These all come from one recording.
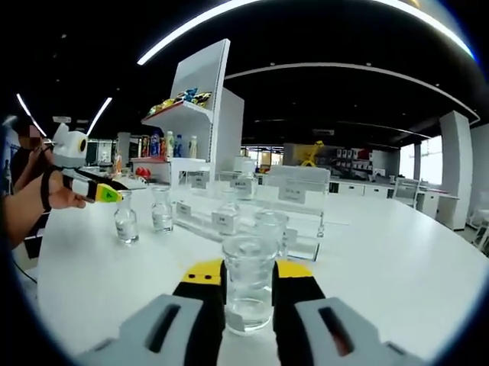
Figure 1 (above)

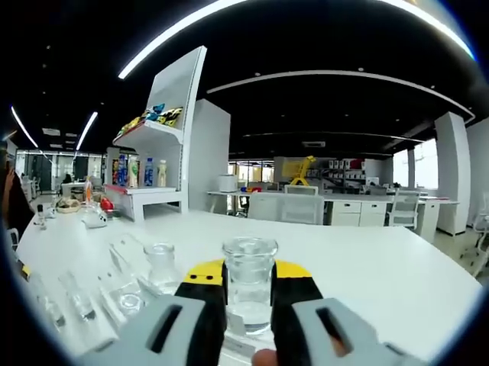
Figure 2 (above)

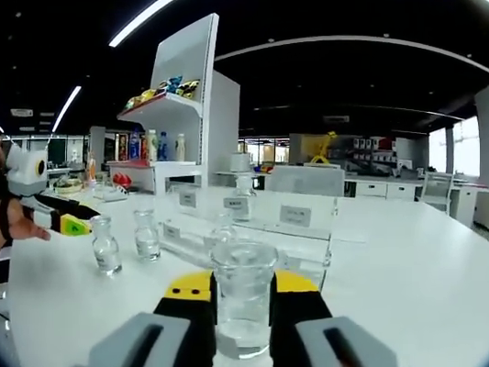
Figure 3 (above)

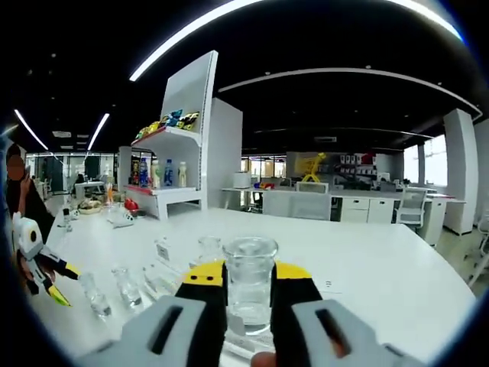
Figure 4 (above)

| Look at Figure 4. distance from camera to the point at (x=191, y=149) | 43 inches |
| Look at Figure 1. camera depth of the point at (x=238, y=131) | 140 inches |
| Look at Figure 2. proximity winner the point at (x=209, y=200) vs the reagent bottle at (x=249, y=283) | the reagent bottle at (x=249, y=283) |
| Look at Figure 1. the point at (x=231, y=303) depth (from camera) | 4 inches |
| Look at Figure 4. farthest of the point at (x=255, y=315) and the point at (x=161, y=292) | the point at (x=161, y=292) |
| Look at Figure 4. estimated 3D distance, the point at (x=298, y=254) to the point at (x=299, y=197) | 22 inches |
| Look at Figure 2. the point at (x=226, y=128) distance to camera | 137 inches |
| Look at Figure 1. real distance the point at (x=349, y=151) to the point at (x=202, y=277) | 223 inches |
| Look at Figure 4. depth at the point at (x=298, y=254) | 19 inches |
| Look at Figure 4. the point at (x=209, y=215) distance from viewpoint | 38 inches |
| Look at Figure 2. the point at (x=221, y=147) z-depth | 131 inches |
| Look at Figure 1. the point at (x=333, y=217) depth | 18 inches |
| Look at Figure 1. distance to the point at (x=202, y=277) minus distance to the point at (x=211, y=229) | -9 inches |
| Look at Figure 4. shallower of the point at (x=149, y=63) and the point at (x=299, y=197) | the point at (x=299, y=197) |
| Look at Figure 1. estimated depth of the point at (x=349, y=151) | 179 inches |
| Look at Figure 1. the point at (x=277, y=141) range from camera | 203 inches |
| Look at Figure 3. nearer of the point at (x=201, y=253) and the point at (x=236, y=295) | the point at (x=236, y=295) |
